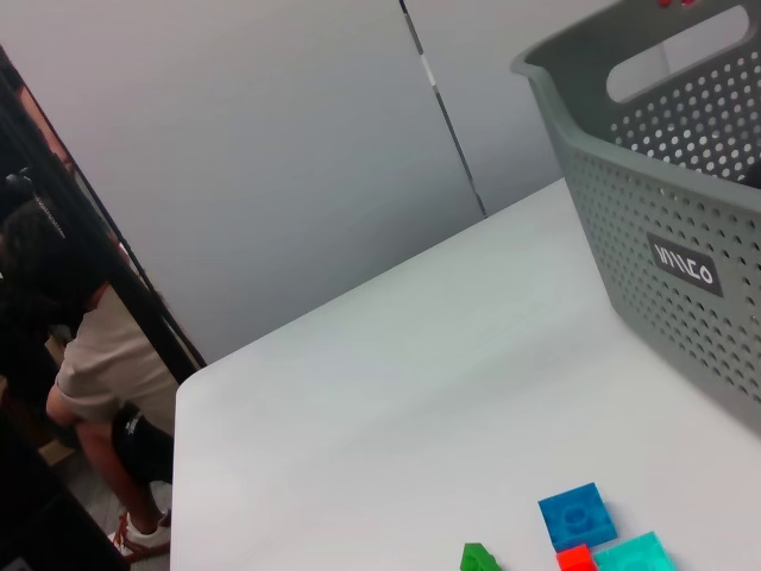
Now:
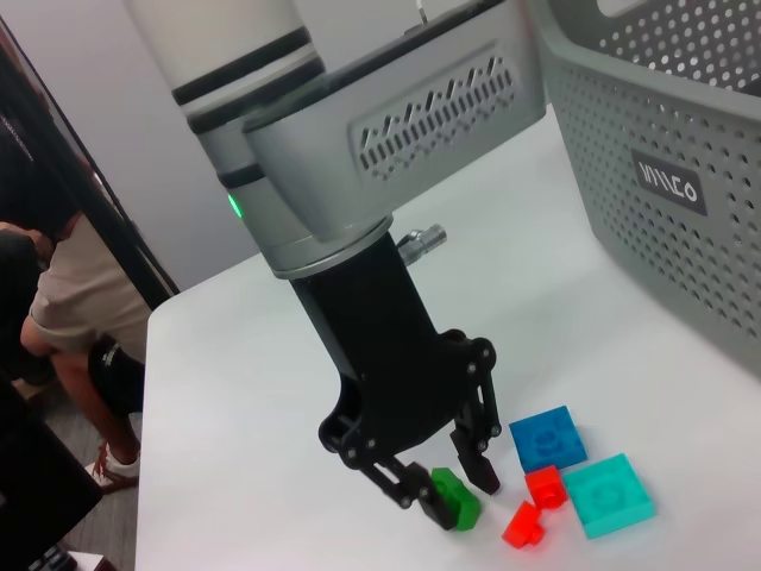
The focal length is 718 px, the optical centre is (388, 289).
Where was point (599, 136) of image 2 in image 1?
[615, 218]
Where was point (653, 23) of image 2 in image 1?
[662, 107]
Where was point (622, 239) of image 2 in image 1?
[642, 315]
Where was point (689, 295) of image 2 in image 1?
[710, 371]
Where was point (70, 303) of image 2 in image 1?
[95, 372]
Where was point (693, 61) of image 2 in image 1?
[702, 140]
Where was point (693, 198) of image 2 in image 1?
[709, 280]
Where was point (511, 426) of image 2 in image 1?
[540, 503]
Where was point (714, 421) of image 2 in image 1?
[740, 497]
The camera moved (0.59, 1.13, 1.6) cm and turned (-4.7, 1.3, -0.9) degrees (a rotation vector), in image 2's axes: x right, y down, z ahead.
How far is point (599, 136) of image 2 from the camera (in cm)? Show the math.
Same point in image 1: (615, 218)
Lens distortion: small
With the camera's turn undone = (615, 218) rotated by (4.7, -1.3, 0.9) degrees = (601, 162)
Shift in y = 162 - 136 = 26 px
Pixels from centre = 162 - 289 = -127 px
Depth = (focal length * move down - pixels from centre * move ahead) / shift = (718 * 1.13 - (-127) * 1.6) / 26 = (811.34 - (-203.2)) / 26 = 1014.54 / 26 = 39.0 cm
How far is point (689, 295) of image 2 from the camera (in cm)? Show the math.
Same point in image 1: (710, 371)
Lens distortion: small
With the camera's turn undone = (710, 371) rotated by (4.7, -1.3, 0.9) degrees = (688, 316)
Shift in y = 316 - 295 = 21 px
Pixels from centre = 316 - 289 = 27 px
Depth = (focal length * move down - pixels from centre * move ahead) / shift = (718 * 1.13 - 27 * 1.6) / 21 = (811.34 - 43.2) / 21 = 768.14 / 21 = 36.6 cm
